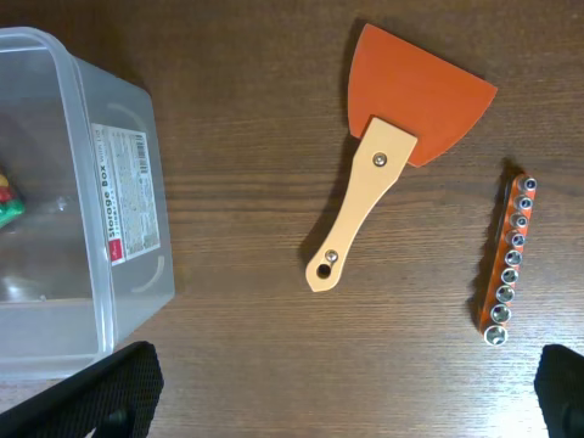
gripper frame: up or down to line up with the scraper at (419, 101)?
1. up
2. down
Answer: 1.
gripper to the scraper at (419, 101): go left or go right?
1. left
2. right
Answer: 2.
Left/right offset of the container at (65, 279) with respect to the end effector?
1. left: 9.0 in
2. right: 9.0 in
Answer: 1.
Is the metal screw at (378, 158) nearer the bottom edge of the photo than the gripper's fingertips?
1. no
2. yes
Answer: 1.
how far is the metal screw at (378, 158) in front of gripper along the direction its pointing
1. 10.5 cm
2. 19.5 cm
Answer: 2.
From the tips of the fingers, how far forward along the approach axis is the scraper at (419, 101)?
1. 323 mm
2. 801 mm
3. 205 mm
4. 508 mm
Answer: 3.
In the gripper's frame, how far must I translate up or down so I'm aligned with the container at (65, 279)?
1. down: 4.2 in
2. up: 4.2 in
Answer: 1.
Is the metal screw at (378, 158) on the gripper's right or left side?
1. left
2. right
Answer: 2.
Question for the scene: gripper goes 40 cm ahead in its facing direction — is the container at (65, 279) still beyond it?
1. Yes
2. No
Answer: 2.
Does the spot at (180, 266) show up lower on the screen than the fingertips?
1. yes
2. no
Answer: 2.
